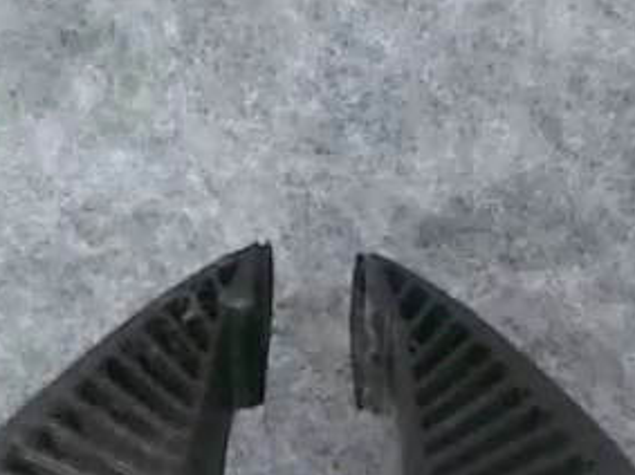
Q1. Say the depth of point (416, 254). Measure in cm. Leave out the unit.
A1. 17.7

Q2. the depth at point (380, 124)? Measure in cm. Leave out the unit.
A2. 17.4

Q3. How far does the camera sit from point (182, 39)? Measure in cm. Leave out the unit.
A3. 17.3

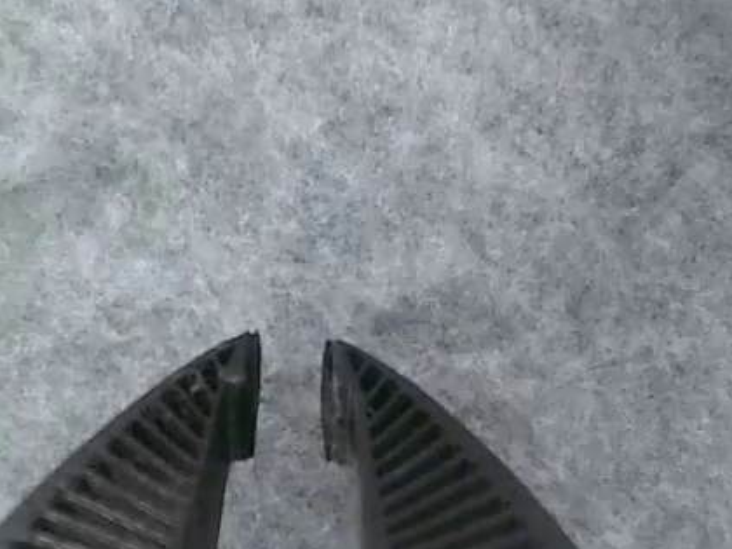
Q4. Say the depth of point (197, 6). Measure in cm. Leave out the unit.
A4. 17.1

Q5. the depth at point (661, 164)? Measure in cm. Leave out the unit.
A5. 18.6

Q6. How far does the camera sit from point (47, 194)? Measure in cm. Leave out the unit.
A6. 16.6

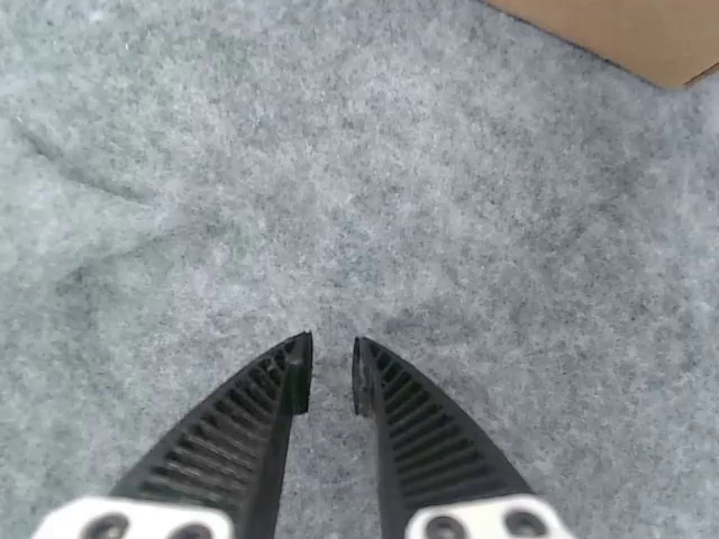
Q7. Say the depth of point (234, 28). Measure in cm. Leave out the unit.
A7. 17.6

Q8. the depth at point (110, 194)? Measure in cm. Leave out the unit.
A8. 16.3

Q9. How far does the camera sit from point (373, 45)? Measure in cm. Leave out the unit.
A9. 18.0

